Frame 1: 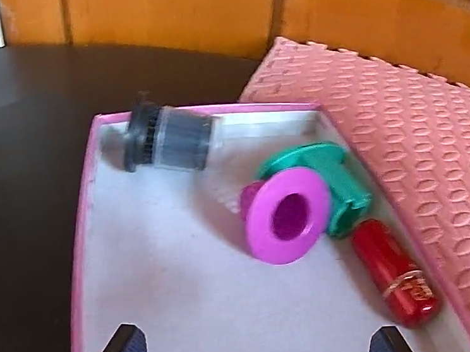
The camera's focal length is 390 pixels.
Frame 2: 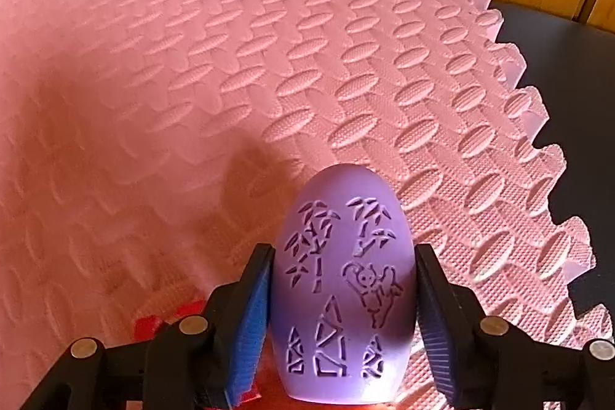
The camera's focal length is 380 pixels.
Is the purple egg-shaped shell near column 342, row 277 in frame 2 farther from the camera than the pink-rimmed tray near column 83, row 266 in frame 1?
no
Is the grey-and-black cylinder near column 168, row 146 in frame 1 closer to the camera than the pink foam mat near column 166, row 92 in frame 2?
no
